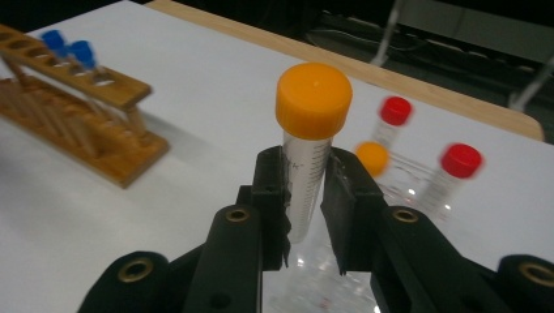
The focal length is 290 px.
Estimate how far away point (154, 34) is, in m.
0.508
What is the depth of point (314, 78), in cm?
6.3
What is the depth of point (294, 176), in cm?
9.2
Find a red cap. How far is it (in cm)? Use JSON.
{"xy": [463, 159], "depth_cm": 16.1}
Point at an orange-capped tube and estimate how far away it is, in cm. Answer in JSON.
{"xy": [314, 88], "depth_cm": 6.2}
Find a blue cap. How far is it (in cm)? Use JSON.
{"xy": [52, 39], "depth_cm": 24.1}
